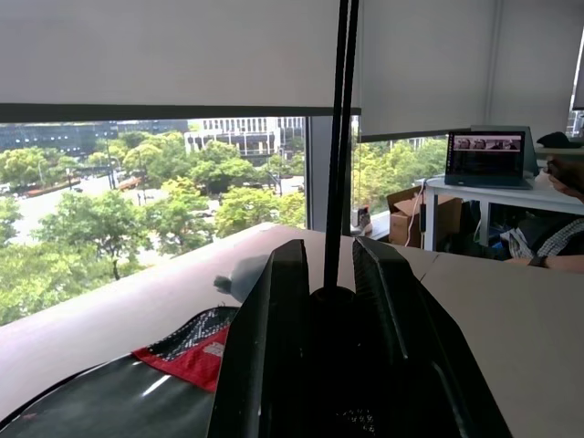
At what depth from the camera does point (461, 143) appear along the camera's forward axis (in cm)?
109.2

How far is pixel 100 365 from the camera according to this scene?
1.066 ft

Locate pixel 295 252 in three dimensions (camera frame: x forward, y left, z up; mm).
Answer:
(88, 0, -8)

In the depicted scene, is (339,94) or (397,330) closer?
(397,330)

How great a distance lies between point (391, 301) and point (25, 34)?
53.4 centimetres

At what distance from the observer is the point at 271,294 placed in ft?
0.23

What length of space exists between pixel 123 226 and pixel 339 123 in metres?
1.15

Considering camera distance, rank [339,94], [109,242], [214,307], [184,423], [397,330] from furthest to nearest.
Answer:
[109,242] > [214,307] > [184,423] > [339,94] > [397,330]

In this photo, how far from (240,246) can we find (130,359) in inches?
15.42

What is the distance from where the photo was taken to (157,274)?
58.8 centimetres

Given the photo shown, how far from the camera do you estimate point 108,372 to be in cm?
31.0

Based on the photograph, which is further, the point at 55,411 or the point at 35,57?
the point at 35,57

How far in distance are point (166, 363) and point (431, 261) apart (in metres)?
0.44

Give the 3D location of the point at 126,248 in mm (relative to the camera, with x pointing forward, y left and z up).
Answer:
(1114, 518, -89)

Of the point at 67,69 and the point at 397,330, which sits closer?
the point at 397,330

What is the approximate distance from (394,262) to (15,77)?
505mm

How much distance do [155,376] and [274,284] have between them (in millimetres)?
276

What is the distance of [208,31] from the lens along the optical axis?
610mm

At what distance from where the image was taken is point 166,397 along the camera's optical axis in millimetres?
275

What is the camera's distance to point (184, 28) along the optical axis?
57.2 centimetres

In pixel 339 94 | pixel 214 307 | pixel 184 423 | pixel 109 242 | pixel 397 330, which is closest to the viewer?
pixel 397 330

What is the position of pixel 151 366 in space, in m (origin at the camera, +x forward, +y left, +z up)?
(0.314, 0.125, -0.128)

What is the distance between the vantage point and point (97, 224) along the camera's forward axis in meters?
1.05
